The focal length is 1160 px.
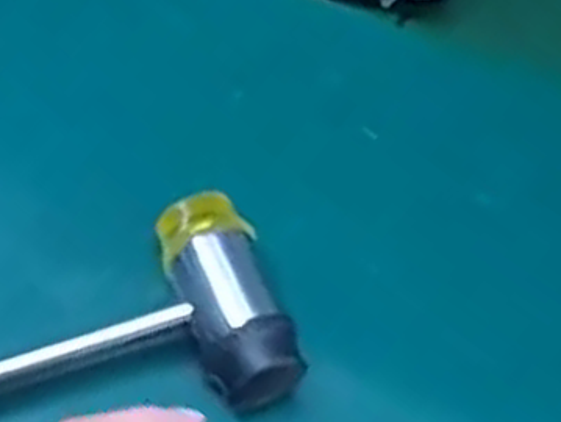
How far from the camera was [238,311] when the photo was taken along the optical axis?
1.334 ft

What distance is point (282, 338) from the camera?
40.8cm

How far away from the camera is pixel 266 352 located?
0.40 metres

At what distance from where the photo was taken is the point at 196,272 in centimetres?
41.8

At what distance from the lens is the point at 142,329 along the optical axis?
416 mm

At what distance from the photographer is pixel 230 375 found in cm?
40.1

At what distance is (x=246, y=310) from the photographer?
0.41 m
